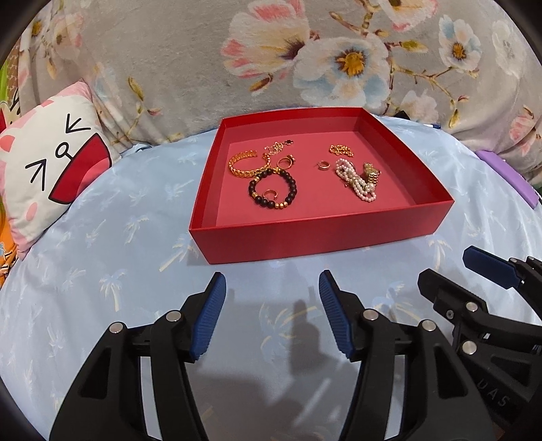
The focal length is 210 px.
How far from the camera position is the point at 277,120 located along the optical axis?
0.317 meters

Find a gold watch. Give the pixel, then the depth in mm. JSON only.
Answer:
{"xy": [371, 171], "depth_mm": 230}

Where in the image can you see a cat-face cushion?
[51,163]

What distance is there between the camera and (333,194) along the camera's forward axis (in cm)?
23.0

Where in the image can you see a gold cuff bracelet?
(246, 163)

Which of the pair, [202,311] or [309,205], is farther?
[309,205]

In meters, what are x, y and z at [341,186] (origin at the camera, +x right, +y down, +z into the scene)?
(0.085, -0.040, 0.238)

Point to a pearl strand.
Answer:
(356, 181)

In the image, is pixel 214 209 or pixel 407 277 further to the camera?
pixel 214 209

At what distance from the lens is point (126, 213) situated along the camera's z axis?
0.256 m

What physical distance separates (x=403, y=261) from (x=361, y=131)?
9.99 inches

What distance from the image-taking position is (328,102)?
404 millimetres

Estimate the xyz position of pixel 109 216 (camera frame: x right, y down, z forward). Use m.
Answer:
(-0.255, -0.006, 0.256)

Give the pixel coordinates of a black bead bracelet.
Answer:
(273, 188)

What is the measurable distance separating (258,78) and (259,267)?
38.3 cm

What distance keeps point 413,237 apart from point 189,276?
0.729ft

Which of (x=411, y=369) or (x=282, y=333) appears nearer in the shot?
(x=411, y=369)

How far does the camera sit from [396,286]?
0.144 m

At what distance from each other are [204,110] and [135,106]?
184 millimetres

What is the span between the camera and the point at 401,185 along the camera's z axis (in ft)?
0.757

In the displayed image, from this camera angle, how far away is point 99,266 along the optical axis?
0.591 feet

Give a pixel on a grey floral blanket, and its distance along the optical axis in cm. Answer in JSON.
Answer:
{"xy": [305, 58], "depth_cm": 32.2}

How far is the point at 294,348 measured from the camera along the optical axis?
0.120 meters
